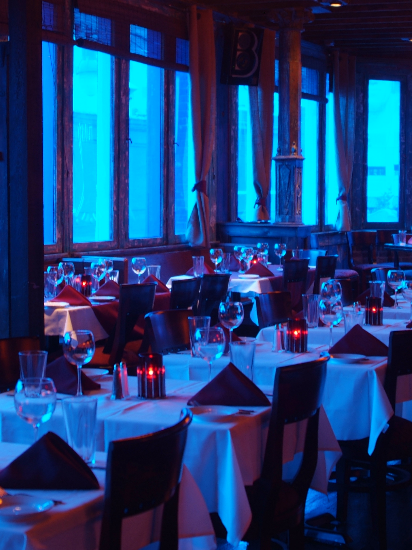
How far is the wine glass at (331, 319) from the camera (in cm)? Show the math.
Edges: (324, 298), (329, 347)
Real size ≈ 20.2 cm
Size in the image = √((329 − 324)² + (347 − 298)²) = 49 px
Focal length ≈ 1170 px
Depth = focal length × real size ÷ size in the image = 1170 × 20.2 ÷ 49 = 482.3 cm
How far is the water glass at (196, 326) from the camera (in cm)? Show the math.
Edges: (198, 315), (198, 356)
Real size ≈ 15.5 cm
Size in the image = 356 − 315 = 41 px
Depth = focal length × real size ÷ size in the image = 1170 × 15.5 ÷ 41 = 442.3 cm
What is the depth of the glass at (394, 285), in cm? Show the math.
Edges: (401, 270), (396, 301)
Real size ≈ 19.0 cm
Size in the image = √((401 − 396)² + (301 − 270)²) = 31 px
Depth = focal length × real size ÷ size in the image = 1170 × 19.0 ÷ 31 = 717.1 cm
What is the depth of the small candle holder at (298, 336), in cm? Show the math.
Edges: (297, 318), (296, 353)
Real size ≈ 14.7 cm
Size in the image = √((297 − 296)² + (353 − 318)²) = 35 px
Depth = focal length × real size ÷ size in the image = 1170 × 14.7 ÷ 35 = 491.4 cm
